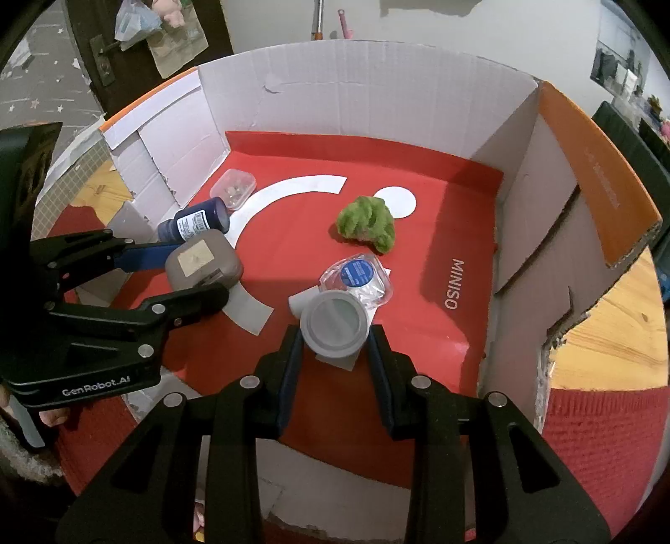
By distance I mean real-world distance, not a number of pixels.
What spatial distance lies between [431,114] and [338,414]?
189 millimetres

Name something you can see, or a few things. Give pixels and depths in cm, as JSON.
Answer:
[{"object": "round grey-white jar", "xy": [335, 322], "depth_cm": 12.0}, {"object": "case", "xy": [203, 262], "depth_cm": 14.4}]

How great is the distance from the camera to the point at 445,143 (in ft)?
0.515

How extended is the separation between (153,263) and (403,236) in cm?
17.2

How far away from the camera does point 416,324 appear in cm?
13.1

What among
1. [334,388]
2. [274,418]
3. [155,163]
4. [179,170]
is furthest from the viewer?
[179,170]

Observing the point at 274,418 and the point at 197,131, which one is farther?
the point at 197,131

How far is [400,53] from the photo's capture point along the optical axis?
0.119m

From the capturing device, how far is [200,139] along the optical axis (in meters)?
0.207

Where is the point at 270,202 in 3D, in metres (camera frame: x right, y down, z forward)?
(-0.049, -0.051, 0.196)

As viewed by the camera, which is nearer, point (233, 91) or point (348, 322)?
point (348, 322)

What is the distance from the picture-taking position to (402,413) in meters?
0.068

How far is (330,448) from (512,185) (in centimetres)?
20.2

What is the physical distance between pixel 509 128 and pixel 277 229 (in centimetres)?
17.7

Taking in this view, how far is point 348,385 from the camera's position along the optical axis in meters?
0.118

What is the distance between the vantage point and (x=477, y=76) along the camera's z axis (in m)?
0.107

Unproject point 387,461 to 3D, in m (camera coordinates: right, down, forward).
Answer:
(0.025, 0.091, 0.094)

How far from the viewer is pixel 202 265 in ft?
0.470
